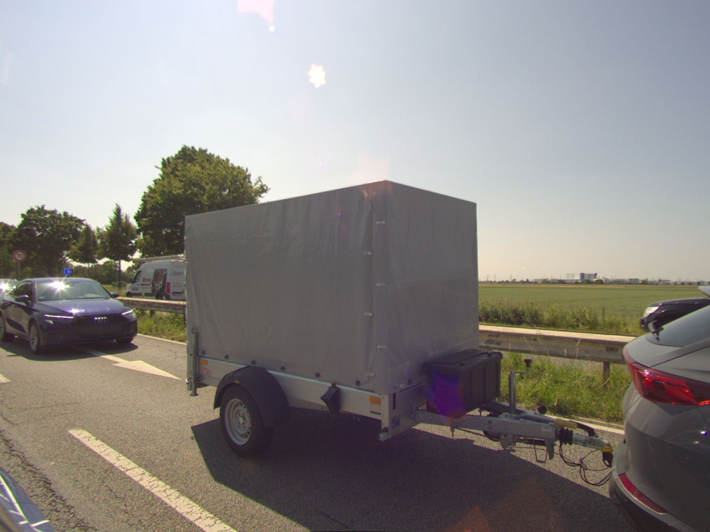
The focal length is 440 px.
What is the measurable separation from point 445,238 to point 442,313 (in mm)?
561

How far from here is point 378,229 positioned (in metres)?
2.89

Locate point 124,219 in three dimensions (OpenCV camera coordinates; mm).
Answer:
(-28086, -5521, 53969)

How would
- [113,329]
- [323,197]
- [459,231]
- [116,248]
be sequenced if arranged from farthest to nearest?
[116,248] > [113,329] > [459,231] > [323,197]

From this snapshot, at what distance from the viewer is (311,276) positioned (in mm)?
3300

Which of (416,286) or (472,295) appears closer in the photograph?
(416,286)

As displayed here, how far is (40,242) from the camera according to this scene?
201 feet

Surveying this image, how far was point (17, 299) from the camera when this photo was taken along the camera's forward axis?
895cm

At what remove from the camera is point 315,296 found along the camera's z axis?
3.26m

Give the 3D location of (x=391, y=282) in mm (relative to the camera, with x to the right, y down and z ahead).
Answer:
(236, 100, 2855)

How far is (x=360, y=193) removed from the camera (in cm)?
304

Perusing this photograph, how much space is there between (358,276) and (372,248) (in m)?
0.21

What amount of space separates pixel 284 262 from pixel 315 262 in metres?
0.37

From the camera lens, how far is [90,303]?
9.03 m

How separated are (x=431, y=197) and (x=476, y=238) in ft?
2.59

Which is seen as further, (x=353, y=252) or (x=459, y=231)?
(x=459, y=231)

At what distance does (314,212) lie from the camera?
3306 millimetres

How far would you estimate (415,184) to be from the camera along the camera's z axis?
3.10 m

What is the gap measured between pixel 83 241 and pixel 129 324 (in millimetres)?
60858

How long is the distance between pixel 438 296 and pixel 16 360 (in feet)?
27.3

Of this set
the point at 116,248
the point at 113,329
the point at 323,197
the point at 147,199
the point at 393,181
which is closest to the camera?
the point at 393,181

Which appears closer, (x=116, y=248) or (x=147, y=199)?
(x=147, y=199)

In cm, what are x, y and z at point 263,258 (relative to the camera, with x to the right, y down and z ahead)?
(-76, -6, 369)
